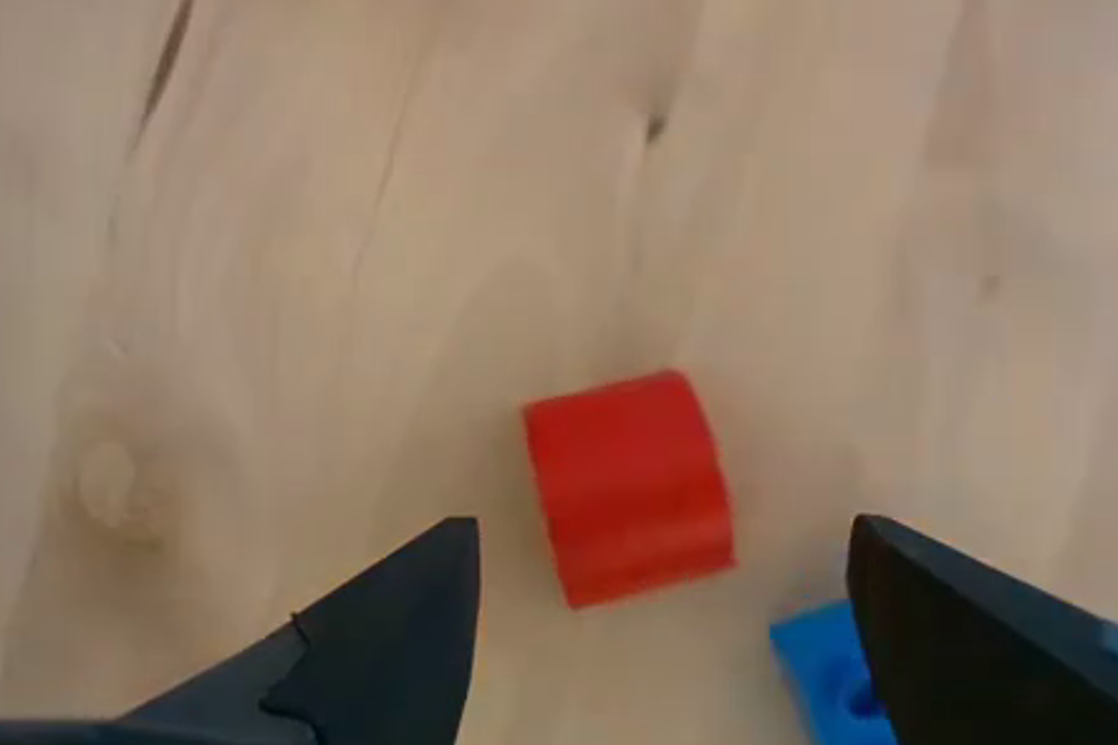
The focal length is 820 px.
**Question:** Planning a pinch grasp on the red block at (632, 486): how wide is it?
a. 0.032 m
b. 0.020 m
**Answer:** a

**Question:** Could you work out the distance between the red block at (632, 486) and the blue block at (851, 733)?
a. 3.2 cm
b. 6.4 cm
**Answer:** b

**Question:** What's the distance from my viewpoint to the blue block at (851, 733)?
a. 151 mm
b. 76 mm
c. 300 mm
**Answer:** a

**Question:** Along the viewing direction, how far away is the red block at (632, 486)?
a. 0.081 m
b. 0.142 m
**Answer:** b

